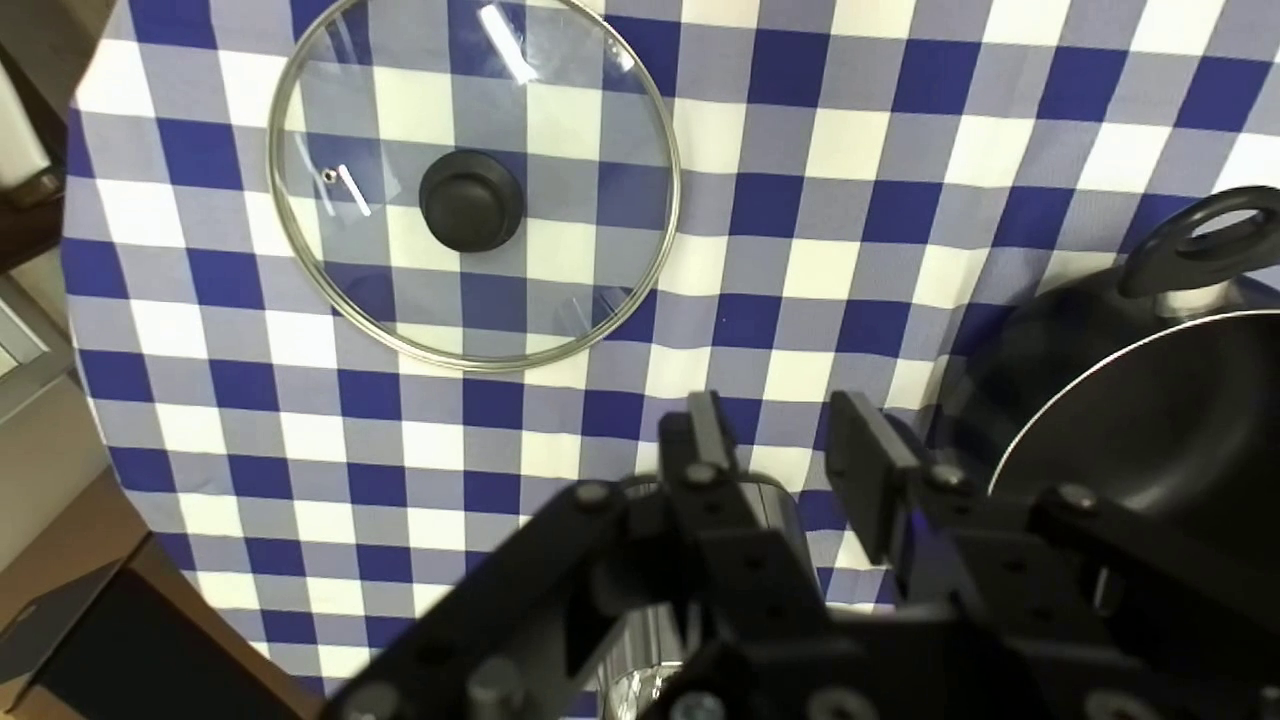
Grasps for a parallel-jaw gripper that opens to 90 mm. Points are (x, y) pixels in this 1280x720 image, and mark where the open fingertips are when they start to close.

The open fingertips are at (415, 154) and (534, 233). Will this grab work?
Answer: Yes

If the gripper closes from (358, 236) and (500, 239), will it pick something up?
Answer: No

